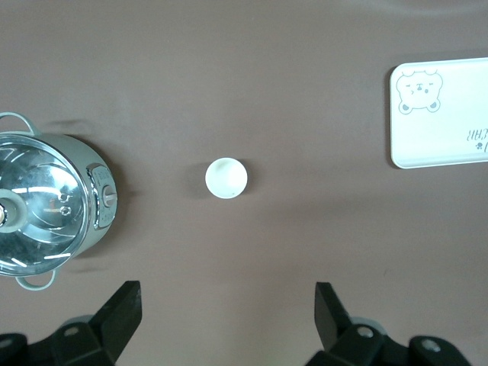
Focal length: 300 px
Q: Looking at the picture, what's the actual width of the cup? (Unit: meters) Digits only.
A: 0.078
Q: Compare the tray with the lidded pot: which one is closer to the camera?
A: lidded pot
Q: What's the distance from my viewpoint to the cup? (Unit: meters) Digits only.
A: 0.559
